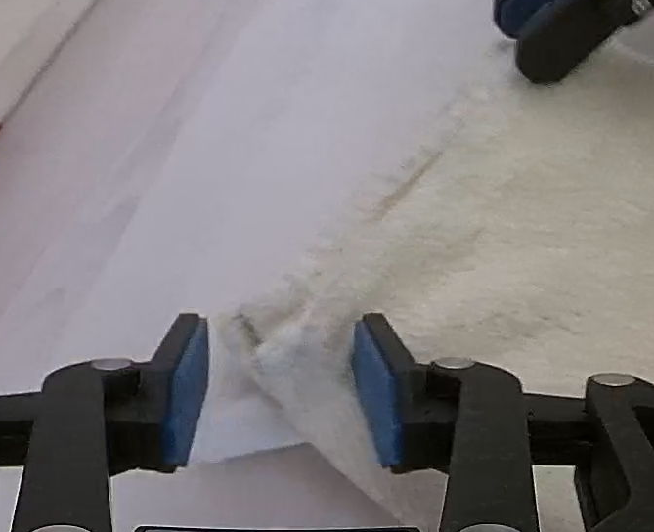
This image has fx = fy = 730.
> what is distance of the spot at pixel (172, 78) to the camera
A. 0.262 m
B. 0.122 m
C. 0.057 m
A
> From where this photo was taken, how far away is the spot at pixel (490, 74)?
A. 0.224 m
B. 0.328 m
A
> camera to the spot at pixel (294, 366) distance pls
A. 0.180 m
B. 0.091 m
A
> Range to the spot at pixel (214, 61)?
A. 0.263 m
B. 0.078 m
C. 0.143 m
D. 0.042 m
A
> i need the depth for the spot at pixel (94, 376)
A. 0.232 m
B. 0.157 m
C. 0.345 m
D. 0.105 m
D
